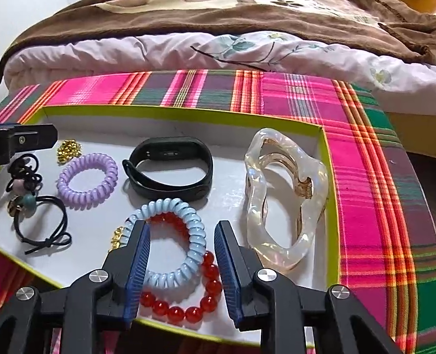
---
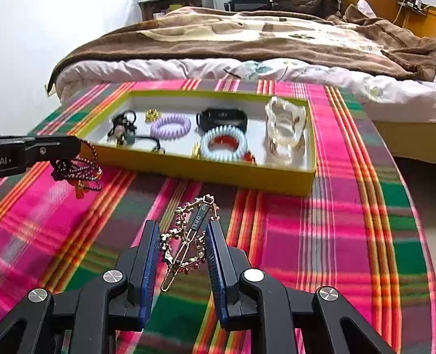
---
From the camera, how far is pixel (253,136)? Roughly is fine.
31 centimeters
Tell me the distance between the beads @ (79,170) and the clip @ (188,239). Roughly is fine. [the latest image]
13 centimeters
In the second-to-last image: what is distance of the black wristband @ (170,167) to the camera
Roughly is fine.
19 centimeters
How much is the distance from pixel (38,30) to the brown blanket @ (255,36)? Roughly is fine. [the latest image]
135 centimeters
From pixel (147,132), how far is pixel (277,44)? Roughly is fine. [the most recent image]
77 centimeters
